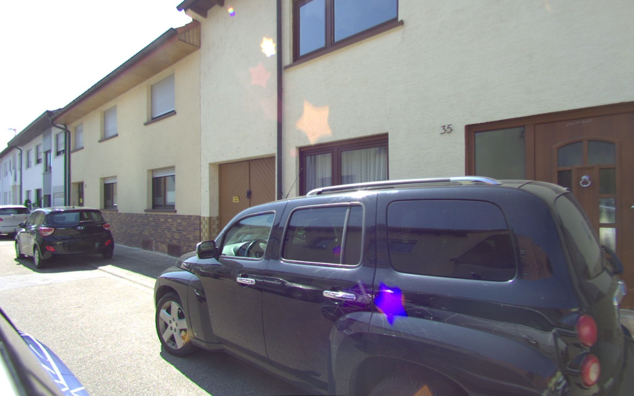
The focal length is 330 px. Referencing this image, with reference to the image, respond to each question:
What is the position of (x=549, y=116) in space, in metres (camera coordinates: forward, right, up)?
(3.73, 2.70, 0.89)

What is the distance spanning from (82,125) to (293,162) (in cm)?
1373

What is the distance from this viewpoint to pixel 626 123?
3.34 metres

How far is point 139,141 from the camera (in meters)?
11.0

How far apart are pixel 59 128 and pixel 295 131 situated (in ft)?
58.7

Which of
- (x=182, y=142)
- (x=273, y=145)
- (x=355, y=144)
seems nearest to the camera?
(x=355, y=144)

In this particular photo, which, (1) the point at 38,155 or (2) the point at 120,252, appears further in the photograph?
(1) the point at 38,155

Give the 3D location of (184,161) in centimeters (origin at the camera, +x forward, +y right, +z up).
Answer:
(907, -351, 95)

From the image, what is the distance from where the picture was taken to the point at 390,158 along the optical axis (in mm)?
5108

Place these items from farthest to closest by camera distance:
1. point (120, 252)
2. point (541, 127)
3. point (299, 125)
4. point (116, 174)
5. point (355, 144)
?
point (116, 174), point (120, 252), point (299, 125), point (355, 144), point (541, 127)

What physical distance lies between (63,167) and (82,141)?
3271mm

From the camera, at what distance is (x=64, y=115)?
48.7 ft

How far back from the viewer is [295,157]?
20.5 feet

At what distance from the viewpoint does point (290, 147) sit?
6.36m

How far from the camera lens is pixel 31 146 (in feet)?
75.1

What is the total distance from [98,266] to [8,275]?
1664 mm

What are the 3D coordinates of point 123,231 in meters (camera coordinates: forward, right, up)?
(11.85, -6.80, -1.22)

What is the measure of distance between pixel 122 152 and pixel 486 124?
12.0 m

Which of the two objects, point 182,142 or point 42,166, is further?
point 42,166

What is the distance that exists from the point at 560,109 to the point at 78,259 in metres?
11.4

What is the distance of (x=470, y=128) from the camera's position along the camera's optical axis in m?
4.27

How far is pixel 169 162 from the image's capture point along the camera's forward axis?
9632 millimetres
